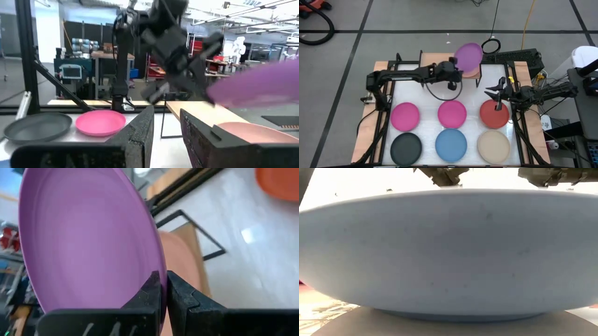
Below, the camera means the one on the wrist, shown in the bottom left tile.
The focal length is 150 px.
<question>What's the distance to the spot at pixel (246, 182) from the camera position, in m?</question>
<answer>Around 0.324 m.</answer>
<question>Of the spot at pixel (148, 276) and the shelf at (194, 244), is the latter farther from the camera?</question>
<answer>Yes</answer>
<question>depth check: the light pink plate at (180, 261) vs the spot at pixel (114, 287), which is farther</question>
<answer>It would be the light pink plate at (180, 261).</answer>
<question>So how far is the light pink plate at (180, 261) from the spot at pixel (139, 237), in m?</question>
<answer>About 0.112 m.</answer>
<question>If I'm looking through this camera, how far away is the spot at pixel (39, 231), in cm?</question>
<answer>Estimated at 17.3 cm.</answer>
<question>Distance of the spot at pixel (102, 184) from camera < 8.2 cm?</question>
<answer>No</answer>
